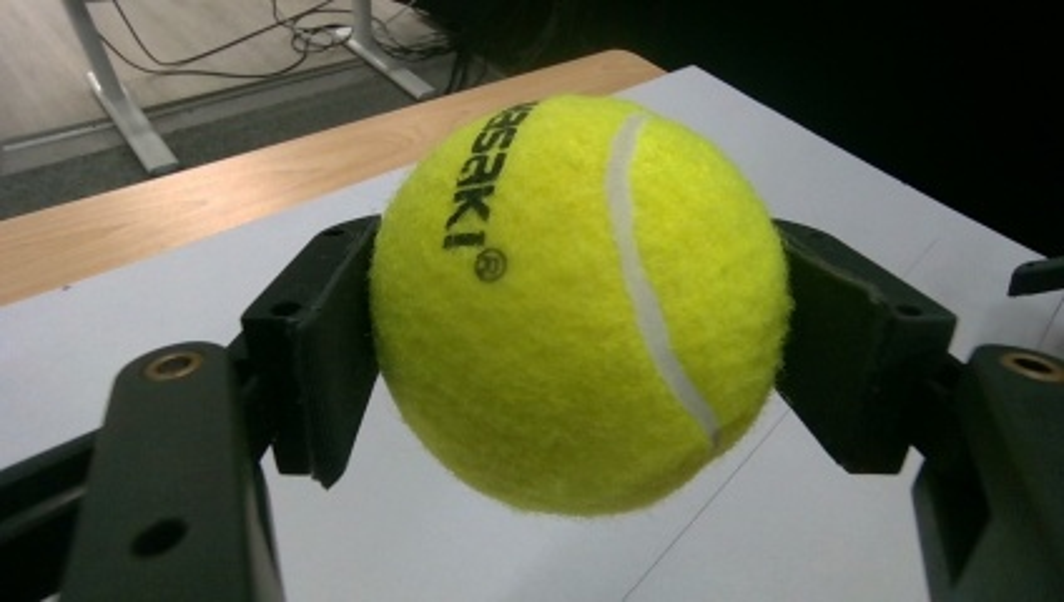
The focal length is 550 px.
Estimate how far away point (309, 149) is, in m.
0.437
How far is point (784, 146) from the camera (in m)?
0.518
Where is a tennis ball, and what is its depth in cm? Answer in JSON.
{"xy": [580, 299], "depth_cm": 7.1}
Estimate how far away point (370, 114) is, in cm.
168.9
